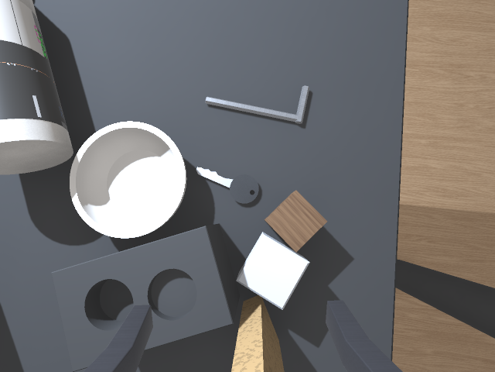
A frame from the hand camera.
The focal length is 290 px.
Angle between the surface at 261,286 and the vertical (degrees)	90
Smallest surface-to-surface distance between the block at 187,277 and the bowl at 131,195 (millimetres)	7
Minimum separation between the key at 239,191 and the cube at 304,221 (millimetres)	17
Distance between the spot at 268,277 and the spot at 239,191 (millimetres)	72
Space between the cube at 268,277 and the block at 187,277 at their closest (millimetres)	5
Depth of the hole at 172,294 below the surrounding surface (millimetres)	6
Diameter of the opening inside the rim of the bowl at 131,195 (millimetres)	77
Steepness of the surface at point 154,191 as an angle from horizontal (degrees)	0
